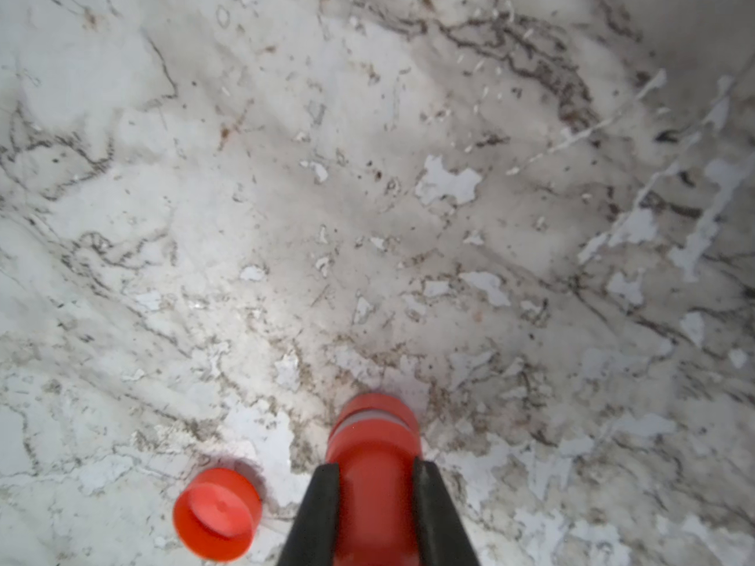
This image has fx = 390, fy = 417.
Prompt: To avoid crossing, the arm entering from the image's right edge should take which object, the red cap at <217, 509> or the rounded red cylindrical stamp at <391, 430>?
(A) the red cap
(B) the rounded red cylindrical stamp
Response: (B) the rounded red cylindrical stamp

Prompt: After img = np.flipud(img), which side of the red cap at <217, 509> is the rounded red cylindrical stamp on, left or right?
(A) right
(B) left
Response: (A) right

